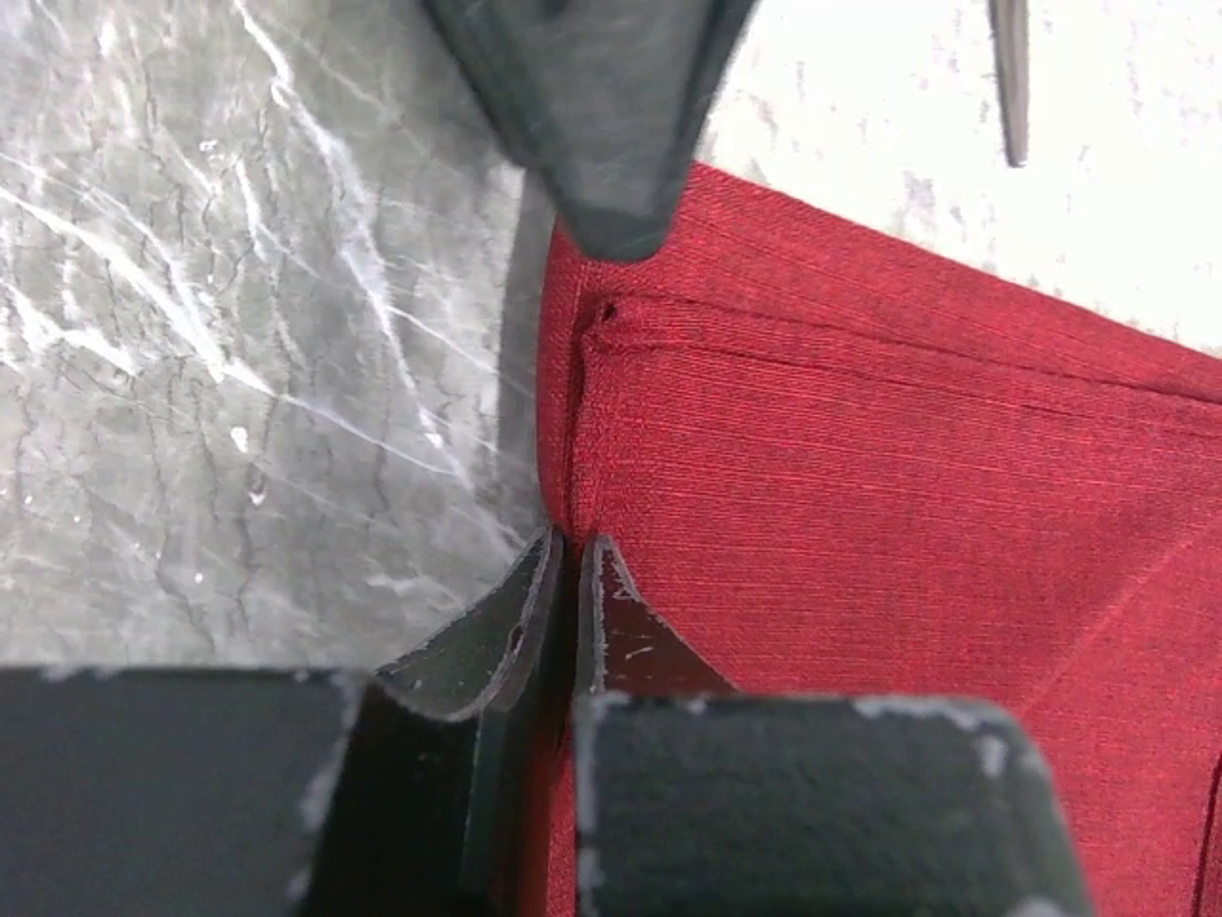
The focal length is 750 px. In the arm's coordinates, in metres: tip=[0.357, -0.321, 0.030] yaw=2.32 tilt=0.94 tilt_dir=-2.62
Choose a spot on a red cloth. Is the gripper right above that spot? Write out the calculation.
Red cloth: at (881, 467)
Going straight down, the gripper lands at: (563, 546)
Gap right in the image: about 0.079 m
Gap up in the image: about 0.018 m
Image right, in the arm's axes = (cos(yaw), sin(yaw)) = (cos(2.32), sin(2.32)) = (-0.681, 0.732)
Image up, in the arm's axes = (-sin(yaw), cos(yaw)) = (-0.732, -0.681)
Move = gap right * image right + gap up * image up = 0.079 * (-0.681, 0.732) + 0.018 * (-0.732, -0.681) = (-0.067, 0.046) m
New position = tip + move = (0.357, -0.321) + (-0.067, 0.046) = (0.290, -0.275) m
Length of the move = sqrt((-0.067)^2 + 0.046^2) = 0.081 m
Lined up (within 0.02 m)? 0.081 >= 0.02, so no
